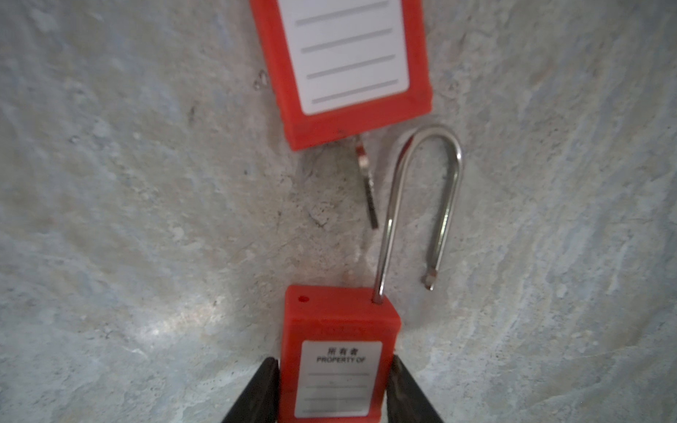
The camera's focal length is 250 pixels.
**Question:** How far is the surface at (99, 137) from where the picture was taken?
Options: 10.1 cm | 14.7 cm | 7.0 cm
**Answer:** 7.0 cm

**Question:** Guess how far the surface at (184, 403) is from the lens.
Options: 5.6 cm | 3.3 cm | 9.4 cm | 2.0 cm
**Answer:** 9.4 cm

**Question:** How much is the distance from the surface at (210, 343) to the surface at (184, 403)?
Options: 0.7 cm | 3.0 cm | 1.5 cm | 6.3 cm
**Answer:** 3.0 cm

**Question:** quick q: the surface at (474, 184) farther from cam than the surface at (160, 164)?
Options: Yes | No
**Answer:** Yes

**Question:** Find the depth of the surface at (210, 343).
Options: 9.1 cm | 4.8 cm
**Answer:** 9.1 cm

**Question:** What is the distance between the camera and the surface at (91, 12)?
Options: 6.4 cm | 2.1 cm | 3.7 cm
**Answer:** 6.4 cm

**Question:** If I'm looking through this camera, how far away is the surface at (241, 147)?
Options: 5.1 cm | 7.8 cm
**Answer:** 7.8 cm

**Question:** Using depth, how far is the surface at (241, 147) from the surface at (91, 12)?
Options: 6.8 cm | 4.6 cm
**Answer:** 4.6 cm

